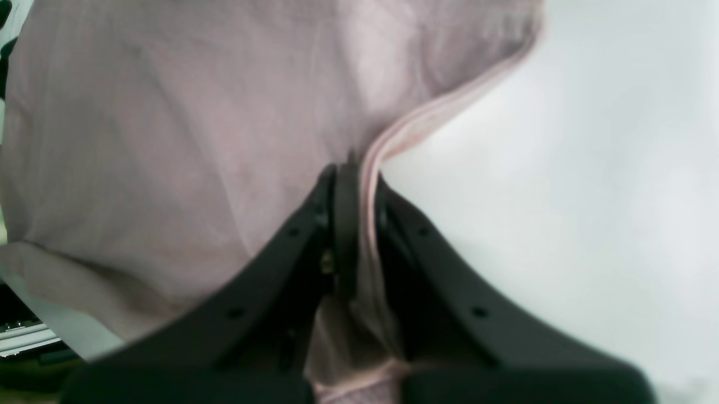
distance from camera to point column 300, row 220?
8.9 centimetres
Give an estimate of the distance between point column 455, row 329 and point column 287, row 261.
3.9 centimetres
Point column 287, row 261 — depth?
7.3 centimetres
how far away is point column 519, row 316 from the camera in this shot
5.8 centimetres
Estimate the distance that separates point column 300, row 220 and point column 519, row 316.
5.9 centimetres
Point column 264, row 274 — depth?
6.9 centimetres
